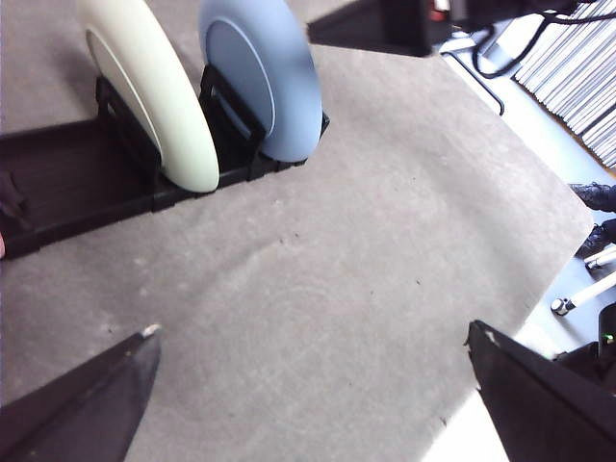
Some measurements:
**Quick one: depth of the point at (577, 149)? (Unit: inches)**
126.8 in

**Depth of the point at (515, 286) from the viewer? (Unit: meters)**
0.627 m

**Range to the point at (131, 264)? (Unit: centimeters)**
39.6 cm

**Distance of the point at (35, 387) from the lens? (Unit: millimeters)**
315 mm

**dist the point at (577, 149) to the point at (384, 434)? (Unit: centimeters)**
346.1 cm

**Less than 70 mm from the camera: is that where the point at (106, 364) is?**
No

